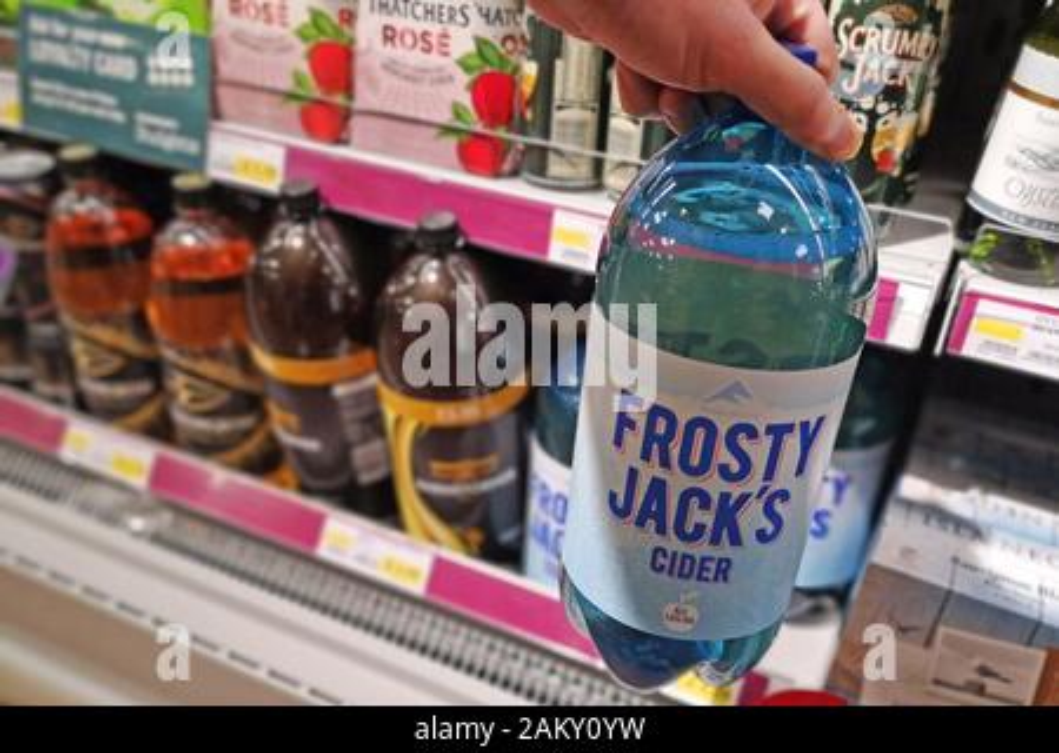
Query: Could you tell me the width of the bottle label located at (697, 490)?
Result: 0.132m.
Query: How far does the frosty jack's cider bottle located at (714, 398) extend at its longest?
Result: 0.338m.
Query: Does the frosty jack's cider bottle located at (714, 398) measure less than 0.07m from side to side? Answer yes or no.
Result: No.
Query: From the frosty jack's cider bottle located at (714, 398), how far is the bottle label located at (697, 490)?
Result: 0.052m.
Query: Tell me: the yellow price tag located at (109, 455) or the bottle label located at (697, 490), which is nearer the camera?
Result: The bottle label.
